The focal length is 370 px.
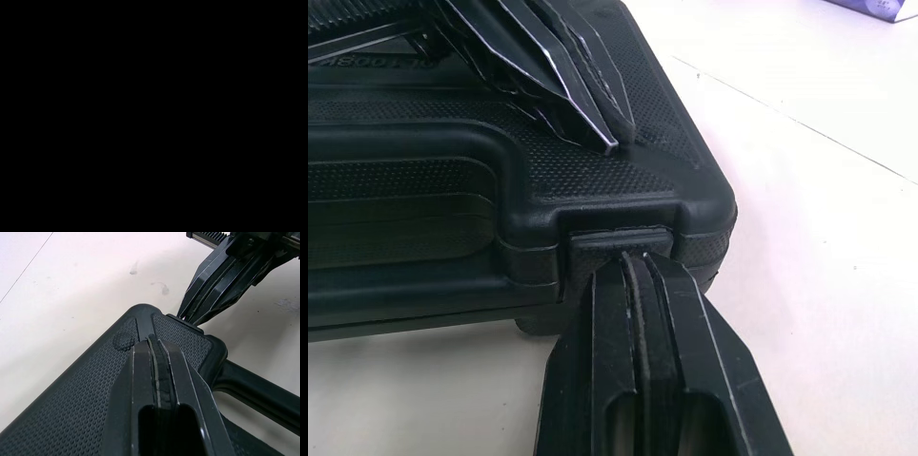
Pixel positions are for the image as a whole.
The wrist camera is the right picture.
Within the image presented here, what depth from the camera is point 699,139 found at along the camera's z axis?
11.5 centimetres

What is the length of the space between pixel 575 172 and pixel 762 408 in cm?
6.8

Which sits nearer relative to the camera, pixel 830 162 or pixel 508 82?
pixel 508 82

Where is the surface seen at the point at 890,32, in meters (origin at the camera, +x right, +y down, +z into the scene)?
(0.291, -0.210, 0.391)

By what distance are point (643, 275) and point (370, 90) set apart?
104 millimetres

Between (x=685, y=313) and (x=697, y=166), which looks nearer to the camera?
(x=685, y=313)

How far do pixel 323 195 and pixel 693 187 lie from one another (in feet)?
0.341

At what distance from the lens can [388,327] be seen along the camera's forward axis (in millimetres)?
95

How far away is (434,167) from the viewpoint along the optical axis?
10.5 cm

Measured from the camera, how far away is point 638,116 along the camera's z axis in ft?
0.392

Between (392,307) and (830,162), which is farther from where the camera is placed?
(830,162)

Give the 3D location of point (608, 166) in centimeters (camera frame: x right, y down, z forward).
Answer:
(-0.2, -1.7, 10.1)

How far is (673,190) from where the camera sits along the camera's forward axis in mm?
98

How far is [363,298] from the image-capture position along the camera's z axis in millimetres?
90

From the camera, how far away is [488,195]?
110 millimetres

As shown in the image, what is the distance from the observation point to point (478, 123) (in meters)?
0.106

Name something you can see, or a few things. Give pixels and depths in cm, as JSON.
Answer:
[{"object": "tool case", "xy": [431, 177], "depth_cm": 10.7}]

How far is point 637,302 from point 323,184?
97 millimetres
